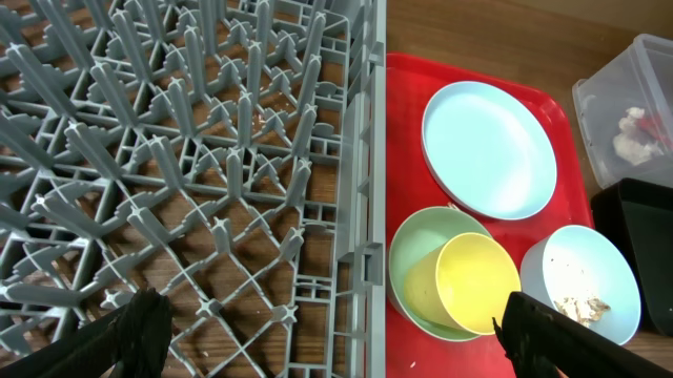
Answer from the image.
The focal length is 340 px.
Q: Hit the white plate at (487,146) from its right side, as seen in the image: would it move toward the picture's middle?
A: yes
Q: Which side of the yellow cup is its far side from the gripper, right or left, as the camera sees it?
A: right
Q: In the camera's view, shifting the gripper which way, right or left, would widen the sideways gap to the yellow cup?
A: left
